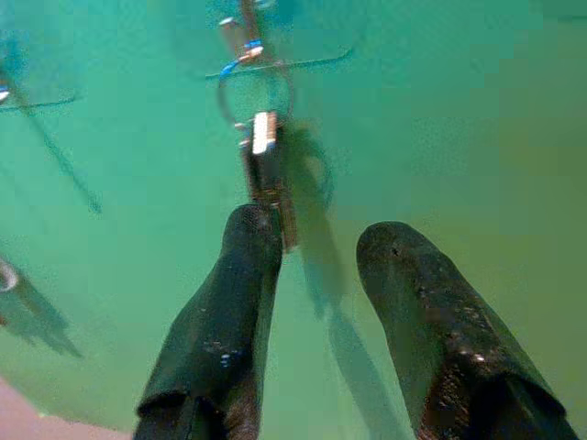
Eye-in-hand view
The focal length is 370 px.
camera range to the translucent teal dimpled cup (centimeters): not in this picture
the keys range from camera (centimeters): 11.3
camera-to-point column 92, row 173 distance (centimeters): 14.3
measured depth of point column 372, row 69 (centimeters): 9.8
